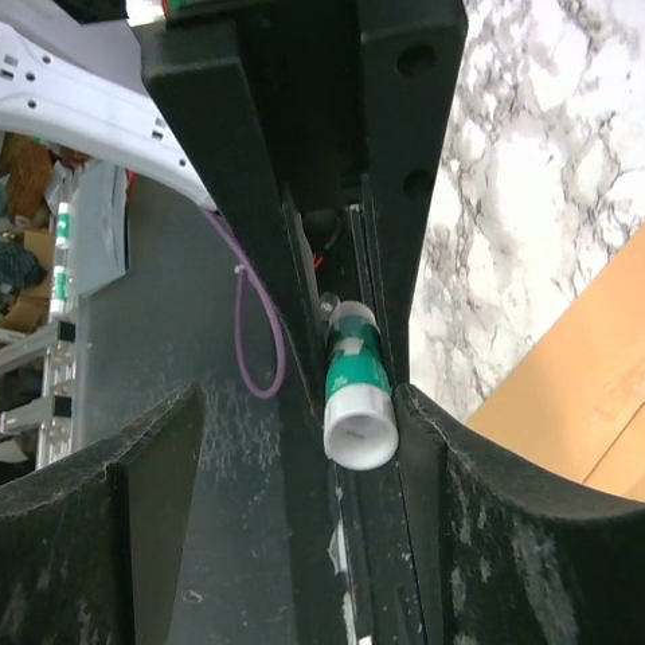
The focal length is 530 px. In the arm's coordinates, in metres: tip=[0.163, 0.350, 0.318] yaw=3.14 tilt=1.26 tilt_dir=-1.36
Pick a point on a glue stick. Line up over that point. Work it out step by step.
Glue stick: pixel (360, 390)
Going straight down, the gripper lands at: (543, 459)
Gap right in the image ≈ 0.019 m (measured in the arm's xy plane; from this camera angle, the point appears left of the landing spot)
Gap up in the image ≈ 0.000 m
Image right, in the arm's axes = (cos(yaw), sin(yaw)) = (cos(3.14), sin(3.14)) = (-1.000, 0.002)
Image up, in the arm's axes = (-sin(yaw), cos(yaw)) = (-0.002, -1.000)
Move = gap right × image right + gap up × image up = 0.019 × (-1.000, 0.002) + 0.000 × (-0.002, -1.000) = (-0.019, 0.000) m
Goal = tip + move = (0.163, 0.350) + (-0.019, 0.000) = (0.144, 0.350) m
Distance to move = √((-0.019)² + 0.000²) = 0.019 m
Lined up before moving (within 0.02 m)? 0.019 < 0.02, so yes
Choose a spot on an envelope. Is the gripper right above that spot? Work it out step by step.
Envelope: pixel (636, 376)
Going straight down, the gripper lands at: (543, 459)
Gap right in the image ≈ 0.070 m
Gap up in the image ≈ 0.051 m
Image right, in the arm's axes = (cos(yaw), sin(yaw)) = (cos(3.14), sin(3.14)) = (-1.000, 0.002)
Image up, in the arm's axes = (-sin(yaw), cos(yaw)) = (-0.002, -1.000)
Move = gap right × image right + gap up × image up = 0.070 × (-1.000, 0.002) + 0.051 × (-0.002, -1.000) = (-0.070, -0.051) m
Goal = tip + move = (0.163, 0.350) + (-0.070, -0.051) = (0.093, 0.299) m
Distance to move = √((-0.070)² + (-0.051)²) = 0.087 m
Lined up (within 0.02 m)? 0.087 ≥ 0.02, so no
